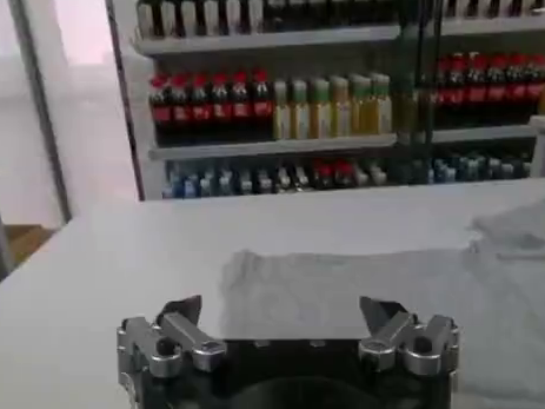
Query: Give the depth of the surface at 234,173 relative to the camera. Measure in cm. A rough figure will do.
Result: 158 cm
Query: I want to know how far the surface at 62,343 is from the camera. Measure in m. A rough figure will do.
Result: 0.34 m
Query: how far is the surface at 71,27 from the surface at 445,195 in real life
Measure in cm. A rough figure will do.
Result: 189 cm
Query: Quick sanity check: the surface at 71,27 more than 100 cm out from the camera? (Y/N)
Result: Y
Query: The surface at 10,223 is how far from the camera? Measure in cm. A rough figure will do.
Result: 214 cm
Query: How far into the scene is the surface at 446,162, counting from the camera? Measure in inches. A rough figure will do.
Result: 62 in
